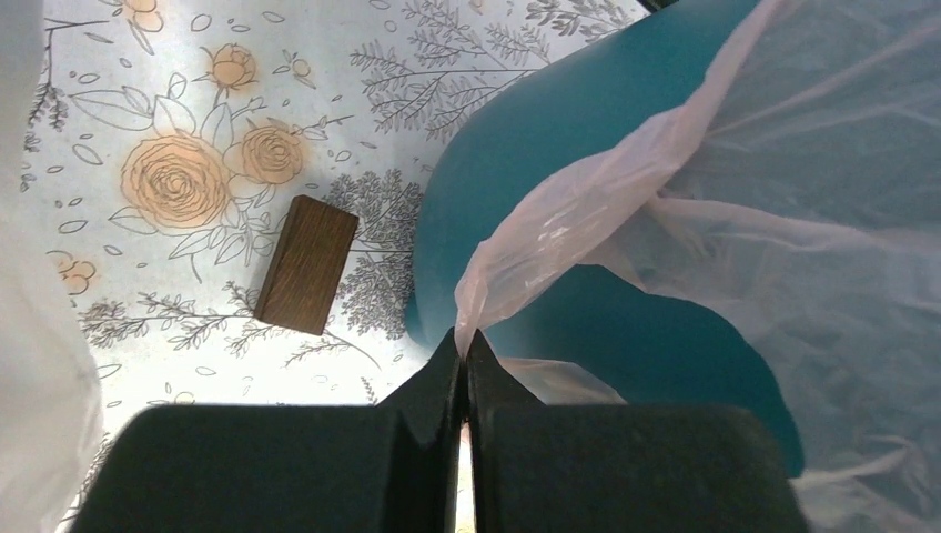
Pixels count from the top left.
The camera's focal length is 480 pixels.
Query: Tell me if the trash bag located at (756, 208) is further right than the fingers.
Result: yes
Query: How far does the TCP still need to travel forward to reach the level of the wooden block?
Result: 2.3 inches
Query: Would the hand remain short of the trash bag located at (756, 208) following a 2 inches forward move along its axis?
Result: no
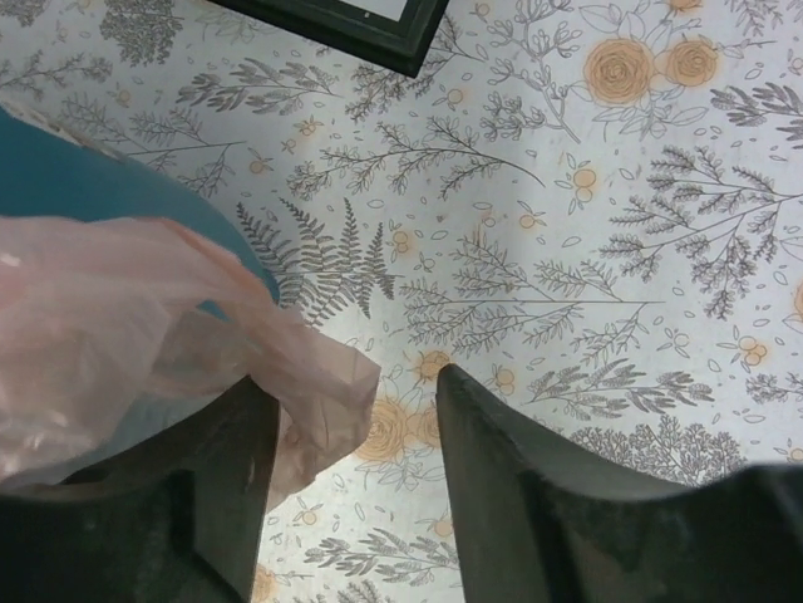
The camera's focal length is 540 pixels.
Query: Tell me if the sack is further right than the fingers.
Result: no
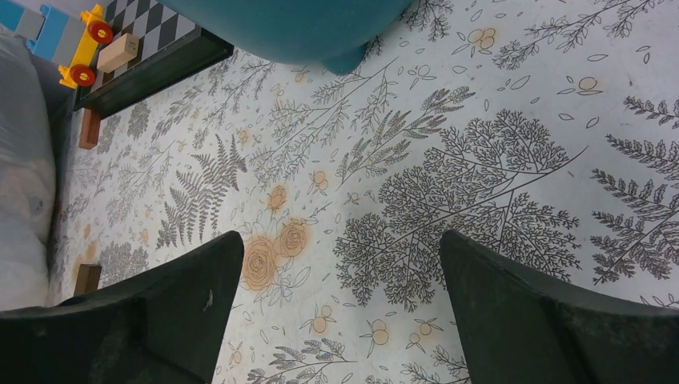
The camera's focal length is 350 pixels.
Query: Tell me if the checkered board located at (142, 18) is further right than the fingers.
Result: no
